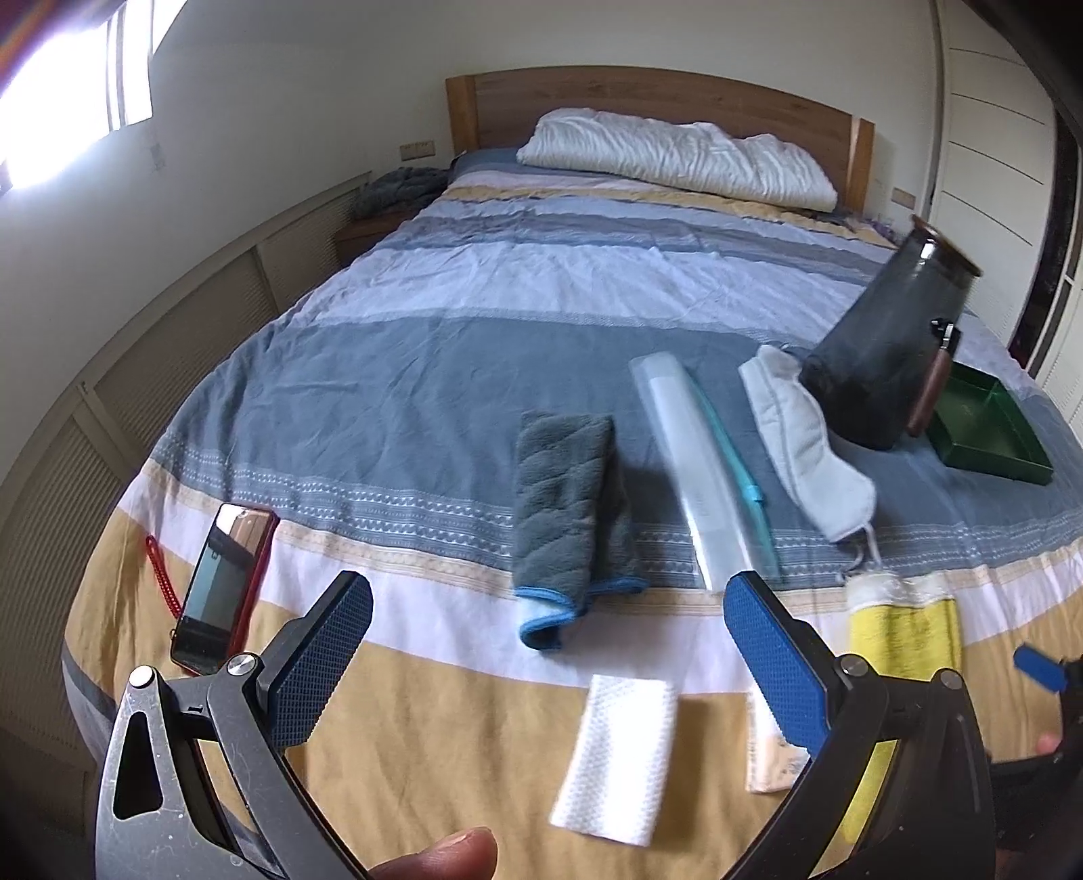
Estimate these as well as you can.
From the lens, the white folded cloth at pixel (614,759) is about 6.6 in away.
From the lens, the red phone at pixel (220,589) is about 9.7 in away.
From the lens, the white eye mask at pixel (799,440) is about 11.0 in away.
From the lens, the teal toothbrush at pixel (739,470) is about 11.9 in away.
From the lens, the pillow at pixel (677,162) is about 36.1 in away.
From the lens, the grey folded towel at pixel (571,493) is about 10.3 in away.
